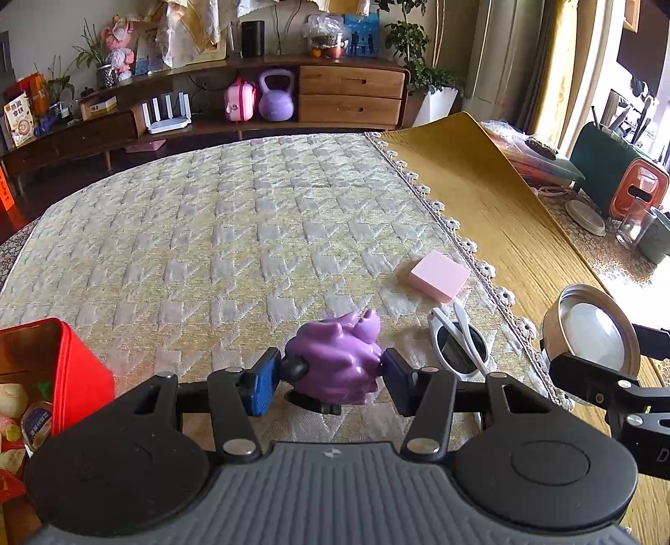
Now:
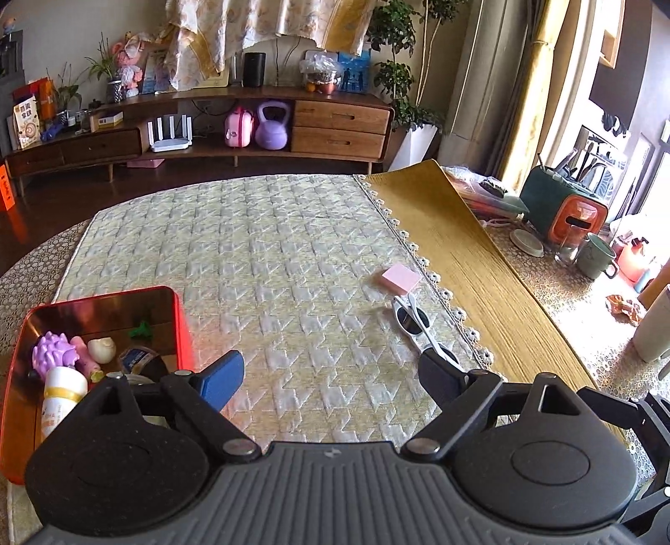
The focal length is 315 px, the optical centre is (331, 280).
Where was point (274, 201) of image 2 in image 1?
[257, 170]
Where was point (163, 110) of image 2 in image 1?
[158, 89]
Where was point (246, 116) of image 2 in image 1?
[247, 87]
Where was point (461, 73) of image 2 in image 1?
[479, 31]
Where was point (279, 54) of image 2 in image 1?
[280, 21]
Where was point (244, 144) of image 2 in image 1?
[246, 117]
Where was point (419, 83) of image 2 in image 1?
[435, 43]
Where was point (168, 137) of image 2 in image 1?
[165, 117]
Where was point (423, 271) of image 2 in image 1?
[470, 260]
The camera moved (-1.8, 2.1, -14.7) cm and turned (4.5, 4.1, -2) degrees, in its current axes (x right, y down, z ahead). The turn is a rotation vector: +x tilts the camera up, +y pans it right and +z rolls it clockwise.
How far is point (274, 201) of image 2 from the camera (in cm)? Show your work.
In image 1: (257, 170)
Lens distortion: too large to triangulate
Depth by eye ≈ 52.2 cm
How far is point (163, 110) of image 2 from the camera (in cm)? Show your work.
In image 1: (158, 89)
Lens distortion: too large to triangulate
Depth by eye ≈ 138.4 cm
